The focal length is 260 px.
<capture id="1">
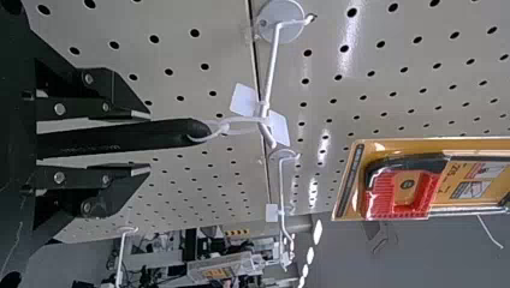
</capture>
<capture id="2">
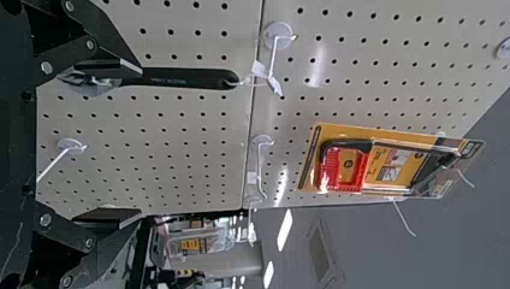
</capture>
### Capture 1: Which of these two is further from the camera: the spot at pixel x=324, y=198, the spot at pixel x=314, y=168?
spot at pixel x=324, y=198

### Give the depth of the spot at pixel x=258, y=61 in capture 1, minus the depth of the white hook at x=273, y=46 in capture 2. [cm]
-8.0

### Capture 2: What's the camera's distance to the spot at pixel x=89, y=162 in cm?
40.7

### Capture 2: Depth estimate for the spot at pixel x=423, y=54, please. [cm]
34.1

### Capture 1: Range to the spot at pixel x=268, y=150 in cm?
31.4

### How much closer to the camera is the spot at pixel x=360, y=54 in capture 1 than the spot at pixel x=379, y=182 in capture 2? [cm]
20.2

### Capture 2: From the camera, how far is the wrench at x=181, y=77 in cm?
22.5

